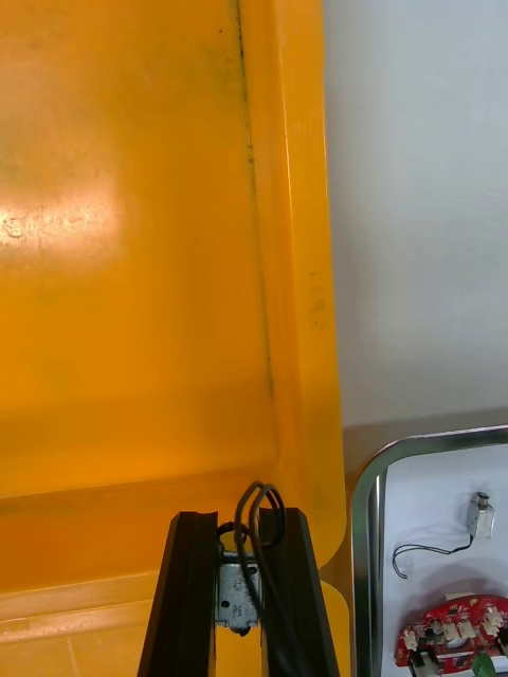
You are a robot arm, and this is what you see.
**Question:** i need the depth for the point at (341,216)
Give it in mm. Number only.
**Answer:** 221

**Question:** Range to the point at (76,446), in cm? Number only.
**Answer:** 23.9

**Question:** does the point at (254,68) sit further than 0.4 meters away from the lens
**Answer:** No.

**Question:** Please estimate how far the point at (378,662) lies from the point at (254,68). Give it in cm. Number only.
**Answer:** 38.7

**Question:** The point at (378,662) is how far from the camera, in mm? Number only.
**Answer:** 295

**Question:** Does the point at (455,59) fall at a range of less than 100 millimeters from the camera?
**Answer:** No.

